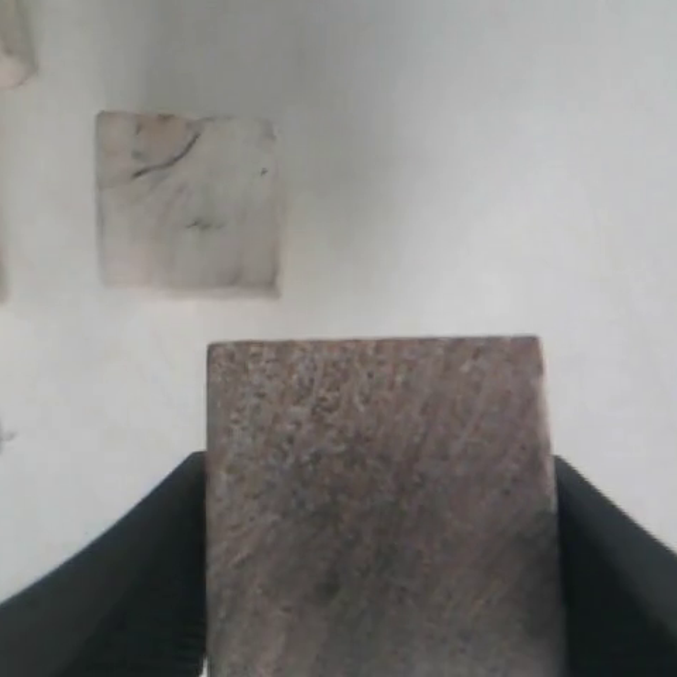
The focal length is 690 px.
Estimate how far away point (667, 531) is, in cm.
20.1
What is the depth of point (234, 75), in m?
0.195
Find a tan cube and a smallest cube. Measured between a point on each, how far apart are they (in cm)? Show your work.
Tan cube: pixel (375, 495), depth ~ 9.1 cm
Smallest cube: pixel (188, 199), depth ~ 15.3 cm
Difference in the image plane ~ 6.4 cm
Depth difference = 15.3 - 9.1 = 6.2 cm
Total distance = sqrt(difference in the image plane**2 + depth difference**2) = sqrt(6.4**2 + 6.2**2) = 8.9 cm
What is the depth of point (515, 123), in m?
0.202
